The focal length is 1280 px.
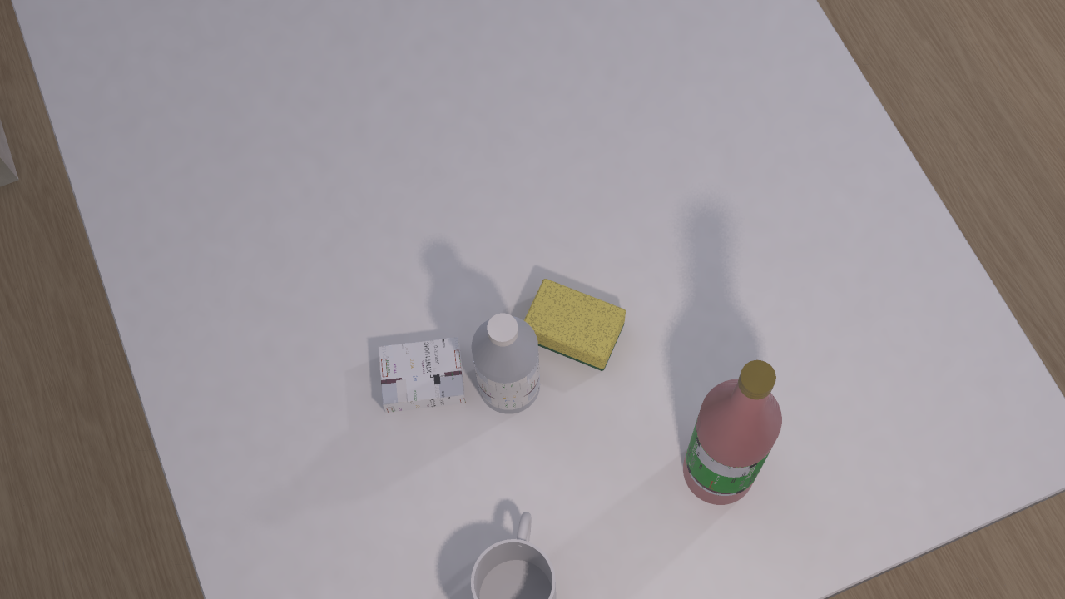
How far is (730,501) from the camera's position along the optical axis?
1.336 meters

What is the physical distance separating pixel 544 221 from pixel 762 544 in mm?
438

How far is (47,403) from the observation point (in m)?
2.166

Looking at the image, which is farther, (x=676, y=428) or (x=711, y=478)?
(x=676, y=428)

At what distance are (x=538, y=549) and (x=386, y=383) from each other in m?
0.260

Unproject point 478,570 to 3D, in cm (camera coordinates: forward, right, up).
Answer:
(125.2, -5.3, -26.5)

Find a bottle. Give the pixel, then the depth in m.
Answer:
[733,435], 1.158 m

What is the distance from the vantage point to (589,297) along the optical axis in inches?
55.08

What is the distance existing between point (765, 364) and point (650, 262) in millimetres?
387

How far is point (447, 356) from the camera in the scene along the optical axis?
138.7cm

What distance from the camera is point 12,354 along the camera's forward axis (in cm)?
220.1

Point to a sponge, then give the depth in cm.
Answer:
(575,324), 138.7 cm

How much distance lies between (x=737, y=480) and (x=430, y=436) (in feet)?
1.110

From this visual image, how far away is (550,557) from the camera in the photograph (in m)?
1.329

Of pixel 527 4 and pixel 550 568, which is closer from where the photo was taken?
pixel 550 568

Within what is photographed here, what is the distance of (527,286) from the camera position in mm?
1448

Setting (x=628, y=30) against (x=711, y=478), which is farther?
(x=628, y=30)

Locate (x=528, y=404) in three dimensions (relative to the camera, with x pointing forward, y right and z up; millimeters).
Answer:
(1385, -4, -114)

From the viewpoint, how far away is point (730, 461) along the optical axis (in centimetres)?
119.3
